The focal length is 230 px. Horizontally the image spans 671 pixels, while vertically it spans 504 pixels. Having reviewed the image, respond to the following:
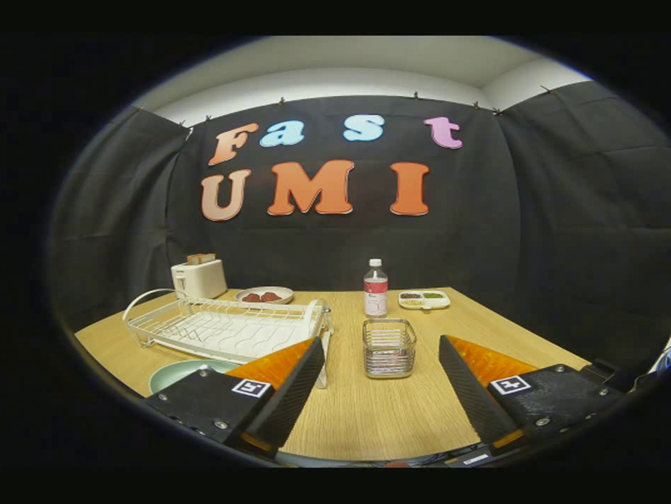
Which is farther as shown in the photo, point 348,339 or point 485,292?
point 485,292

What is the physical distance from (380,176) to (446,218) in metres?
0.322

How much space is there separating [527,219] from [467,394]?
1.020m

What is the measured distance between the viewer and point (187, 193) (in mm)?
952

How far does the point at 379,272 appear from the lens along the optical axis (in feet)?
1.826

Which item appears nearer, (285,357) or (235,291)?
(285,357)

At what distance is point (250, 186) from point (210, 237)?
12.53 inches

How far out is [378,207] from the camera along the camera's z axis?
33.35 inches

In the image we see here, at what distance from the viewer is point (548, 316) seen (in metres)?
0.593

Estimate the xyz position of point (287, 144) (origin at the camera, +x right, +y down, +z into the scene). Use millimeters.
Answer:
(-226, -530, 887)

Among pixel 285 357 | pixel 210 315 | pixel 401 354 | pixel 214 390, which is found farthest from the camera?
pixel 210 315

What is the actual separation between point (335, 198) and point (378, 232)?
226 millimetres

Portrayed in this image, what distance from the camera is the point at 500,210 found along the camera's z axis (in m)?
0.774

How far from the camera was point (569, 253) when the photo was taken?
523 mm

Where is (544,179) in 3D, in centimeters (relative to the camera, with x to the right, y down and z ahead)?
(82.8, -36.3, 60.5)

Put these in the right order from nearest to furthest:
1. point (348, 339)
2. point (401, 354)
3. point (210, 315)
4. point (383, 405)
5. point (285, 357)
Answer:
point (285, 357)
point (383, 405)
point (401, 354)
point (348, 339)
point (210, 315)

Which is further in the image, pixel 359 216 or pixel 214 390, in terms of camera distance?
pixel 359 216

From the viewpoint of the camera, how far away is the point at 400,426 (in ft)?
0.617

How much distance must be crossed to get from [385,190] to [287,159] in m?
0.431

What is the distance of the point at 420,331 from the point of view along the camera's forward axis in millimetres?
464

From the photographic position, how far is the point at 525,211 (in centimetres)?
72.9

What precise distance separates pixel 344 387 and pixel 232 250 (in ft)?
2.687

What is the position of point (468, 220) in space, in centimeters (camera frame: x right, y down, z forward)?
(52.1, -15.0, 80.1)
